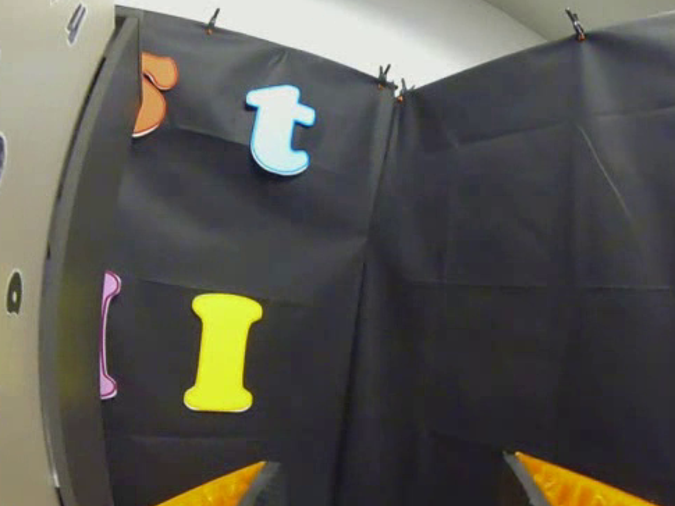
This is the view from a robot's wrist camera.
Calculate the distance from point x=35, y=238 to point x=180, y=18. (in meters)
0.90
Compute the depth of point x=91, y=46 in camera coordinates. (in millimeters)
361
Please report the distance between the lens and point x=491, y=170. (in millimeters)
913
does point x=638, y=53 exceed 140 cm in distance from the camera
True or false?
False
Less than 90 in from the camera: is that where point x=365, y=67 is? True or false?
True
